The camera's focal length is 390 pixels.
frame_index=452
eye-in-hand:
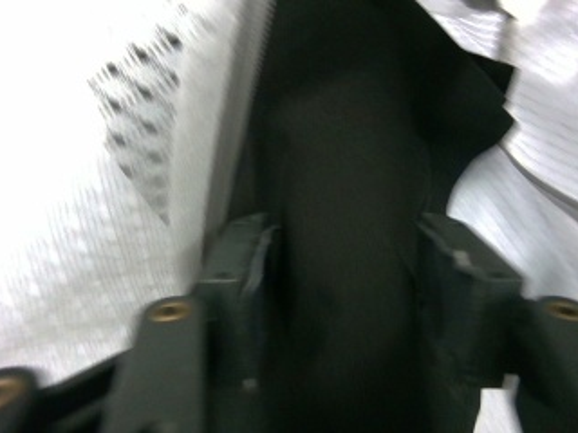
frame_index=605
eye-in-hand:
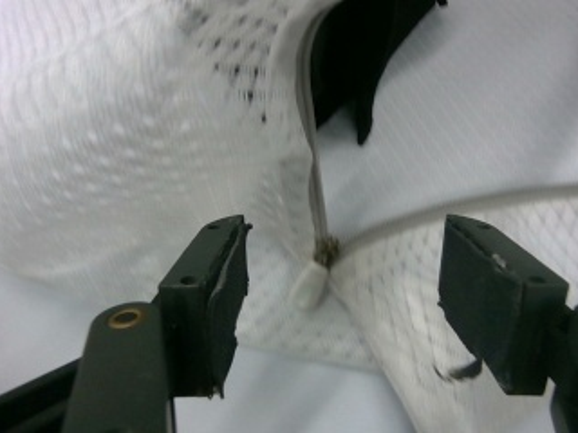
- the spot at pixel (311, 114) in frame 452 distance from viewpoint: 0.150 metres.
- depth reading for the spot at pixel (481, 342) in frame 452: 0.071 metres.
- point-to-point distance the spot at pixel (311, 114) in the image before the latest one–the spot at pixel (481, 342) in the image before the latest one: 0.104 metres.
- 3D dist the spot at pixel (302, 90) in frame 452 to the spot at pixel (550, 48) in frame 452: 0.145 metres.
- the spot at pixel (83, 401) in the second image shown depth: 0.051 metres.
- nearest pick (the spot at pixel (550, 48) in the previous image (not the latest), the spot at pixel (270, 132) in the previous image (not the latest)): The spot at pixel (270, 132) in the previous image (not the latest).
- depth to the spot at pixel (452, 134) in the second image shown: 0.176 metres.
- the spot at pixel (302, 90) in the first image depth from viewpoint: 0.151 metres.
